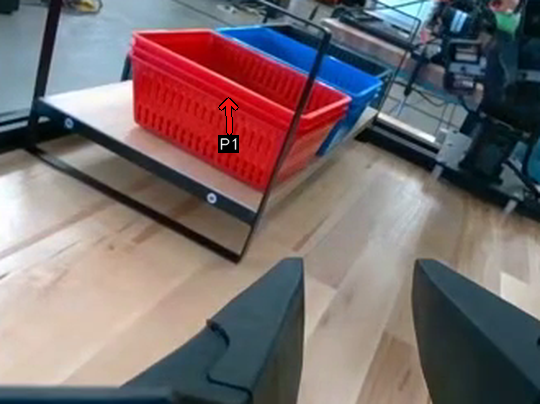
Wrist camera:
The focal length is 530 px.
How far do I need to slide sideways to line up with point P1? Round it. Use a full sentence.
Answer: Measured sideways from the fingers, the position of point P1 is 8cm left.
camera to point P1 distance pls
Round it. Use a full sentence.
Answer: Relative to the camera, point P1 sits at a depth of 38cm.
